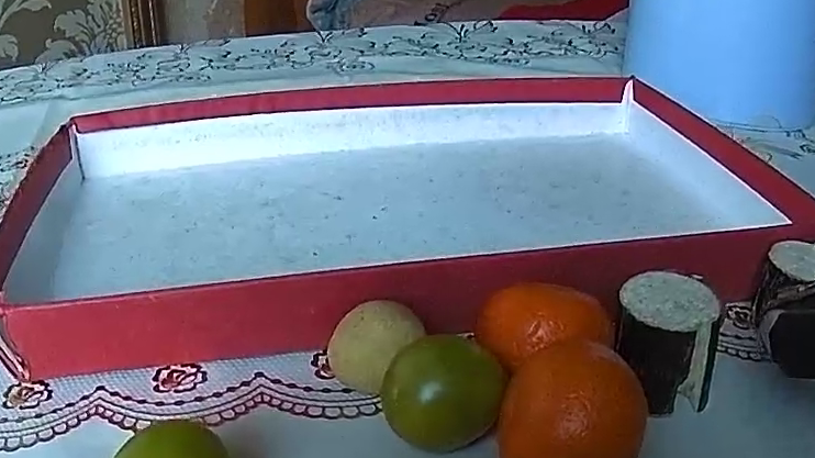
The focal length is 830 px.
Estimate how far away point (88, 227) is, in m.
0.368
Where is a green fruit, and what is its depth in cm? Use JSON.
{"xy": [446, 383], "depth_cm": 22.1}
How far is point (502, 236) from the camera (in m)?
0.344
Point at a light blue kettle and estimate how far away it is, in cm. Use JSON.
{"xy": [738, 7], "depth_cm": 45.5}
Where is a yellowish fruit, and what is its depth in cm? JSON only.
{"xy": [372, 334], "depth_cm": 24.8}
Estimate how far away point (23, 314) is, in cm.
24.5
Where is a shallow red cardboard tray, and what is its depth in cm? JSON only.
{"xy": [171, 151], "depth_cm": 41.8}
